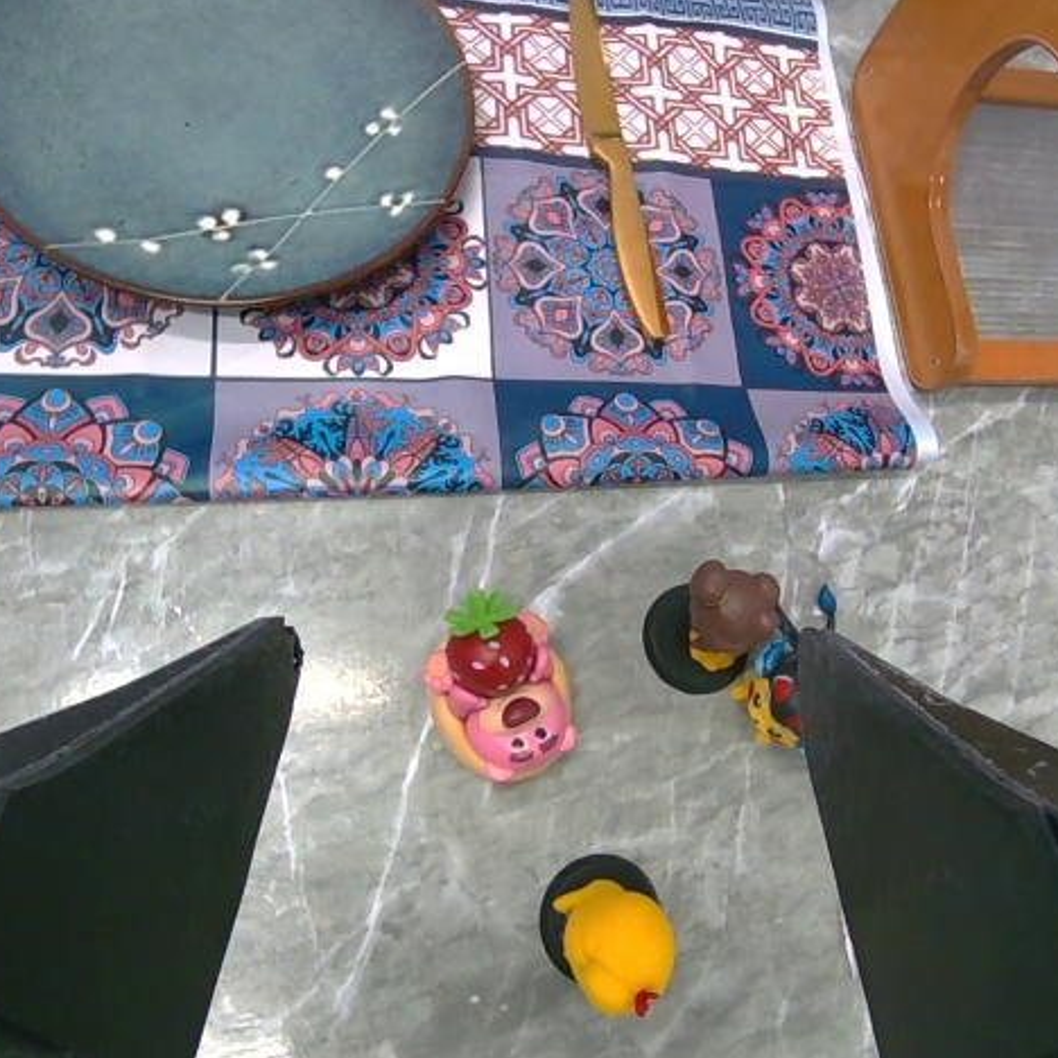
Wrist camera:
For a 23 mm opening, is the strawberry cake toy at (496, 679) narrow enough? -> no
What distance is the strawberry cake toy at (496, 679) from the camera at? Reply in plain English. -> In camera coordinates, the strawberry cake toy at (496, 679) has a depth of 305 mm.
